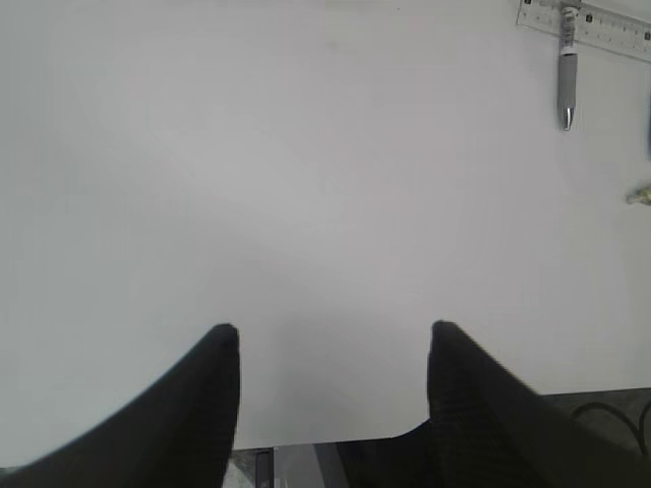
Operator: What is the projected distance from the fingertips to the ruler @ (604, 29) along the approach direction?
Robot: approximately 307mm
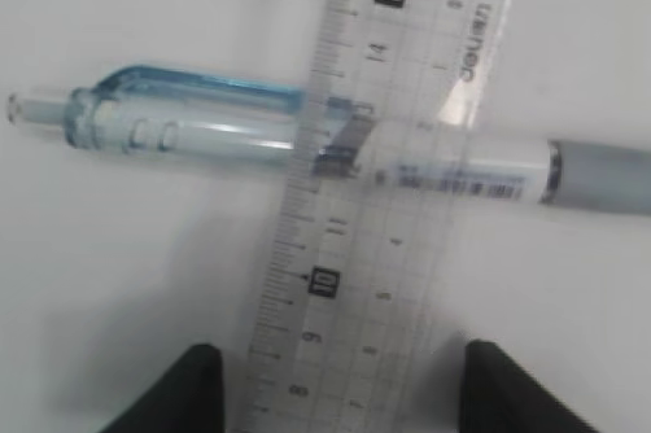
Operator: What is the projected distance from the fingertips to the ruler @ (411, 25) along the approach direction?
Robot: approximately 10mm
